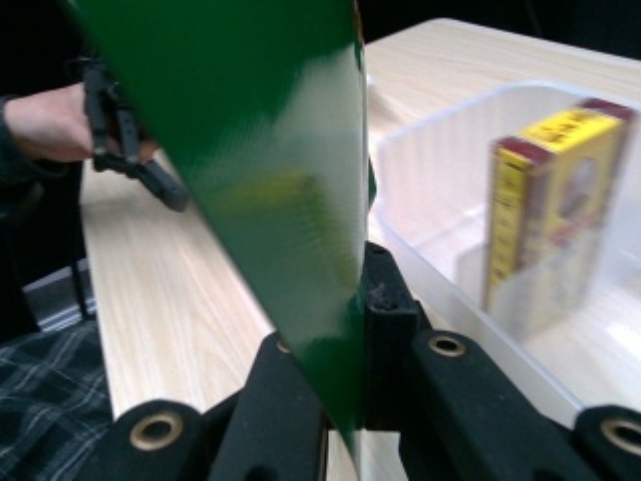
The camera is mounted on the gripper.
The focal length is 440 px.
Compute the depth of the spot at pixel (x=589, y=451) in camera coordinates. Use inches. roughly 2.1 in
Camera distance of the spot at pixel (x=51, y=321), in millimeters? roughly 1169 mm
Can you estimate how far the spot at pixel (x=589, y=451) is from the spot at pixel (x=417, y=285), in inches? roughly 9.5 in
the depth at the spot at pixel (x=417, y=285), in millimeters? roughly 294 mm
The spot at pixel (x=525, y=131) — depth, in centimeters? roughly 19.4 cm
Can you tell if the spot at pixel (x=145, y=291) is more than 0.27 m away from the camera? yes
